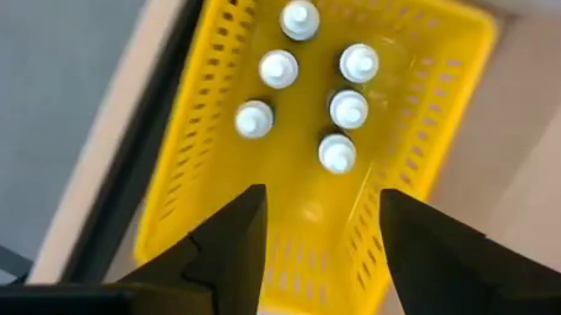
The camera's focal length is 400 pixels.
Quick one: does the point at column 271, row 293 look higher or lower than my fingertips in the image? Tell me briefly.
In the image, the point at column 271, row 293 appears lower than the fingertips.
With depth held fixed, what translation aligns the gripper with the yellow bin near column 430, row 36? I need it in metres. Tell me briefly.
Roughly 0.057 m to the right and 0.035 m up.
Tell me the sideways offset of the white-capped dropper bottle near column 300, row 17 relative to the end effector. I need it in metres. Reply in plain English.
Roughly 0.005 m to the left for the white-capped dropper bottle near column 300, row 17.
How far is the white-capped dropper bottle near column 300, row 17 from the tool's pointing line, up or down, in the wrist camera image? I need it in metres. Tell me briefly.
0.044 m up in the tool frame.
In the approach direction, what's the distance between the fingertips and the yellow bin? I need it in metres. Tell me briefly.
The yellow bin: 0.097 m.
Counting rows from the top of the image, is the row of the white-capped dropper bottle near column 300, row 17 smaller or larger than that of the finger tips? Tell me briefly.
The row number is smaller for the white-capped dropper bottle near column 300, row 17.
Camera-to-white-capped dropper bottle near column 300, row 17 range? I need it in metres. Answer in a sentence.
Its depth is about 0.172 m.
